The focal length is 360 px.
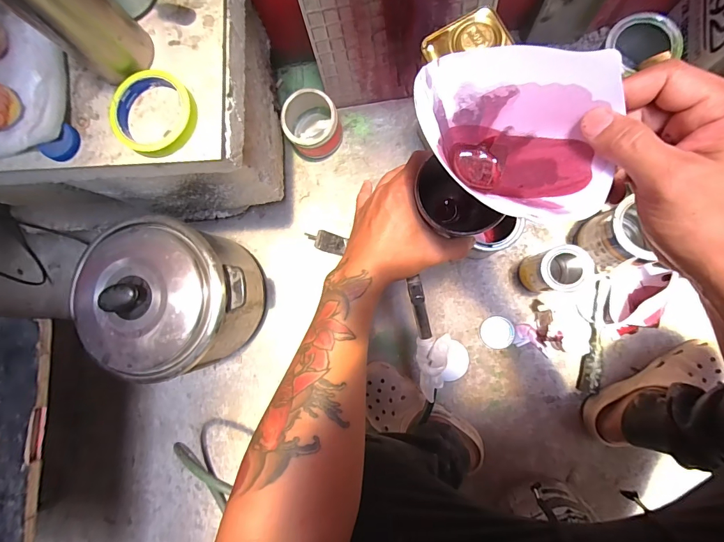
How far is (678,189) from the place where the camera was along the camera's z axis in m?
0.183

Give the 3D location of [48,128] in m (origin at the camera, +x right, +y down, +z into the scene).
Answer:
(-0.352, -0.160, 0.404)

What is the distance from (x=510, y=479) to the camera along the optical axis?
654 millimetres

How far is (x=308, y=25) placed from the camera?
0.574 meters

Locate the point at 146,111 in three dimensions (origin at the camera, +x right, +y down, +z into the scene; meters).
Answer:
(-0.252, -0.187, 0.421)

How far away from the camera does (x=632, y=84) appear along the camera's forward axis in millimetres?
198

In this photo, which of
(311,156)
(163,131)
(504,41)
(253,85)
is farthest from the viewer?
(311,156)

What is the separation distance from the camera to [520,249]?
68.1 cm

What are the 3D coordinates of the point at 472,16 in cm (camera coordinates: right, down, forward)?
(14.3, -33.1, 46.8)

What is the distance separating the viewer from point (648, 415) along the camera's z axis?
1.675 feet

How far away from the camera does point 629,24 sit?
1.818 feet

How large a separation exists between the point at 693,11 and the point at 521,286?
486 millimetres

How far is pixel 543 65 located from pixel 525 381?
593 millimetres

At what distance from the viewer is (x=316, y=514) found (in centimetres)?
23.2

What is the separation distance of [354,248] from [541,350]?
50.5 cm

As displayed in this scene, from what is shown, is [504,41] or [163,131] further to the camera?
[504,41]

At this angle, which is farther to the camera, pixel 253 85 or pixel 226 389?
pixel 226 389

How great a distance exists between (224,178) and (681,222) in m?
0.563

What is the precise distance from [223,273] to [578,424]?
2.172ft

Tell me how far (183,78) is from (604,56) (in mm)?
421

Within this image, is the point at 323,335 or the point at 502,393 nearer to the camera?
the point at 323,335

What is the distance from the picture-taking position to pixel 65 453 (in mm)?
776

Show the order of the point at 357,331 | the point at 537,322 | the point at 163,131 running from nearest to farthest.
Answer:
the point at 357,331 < the point at 163,131 < the point at 537,322
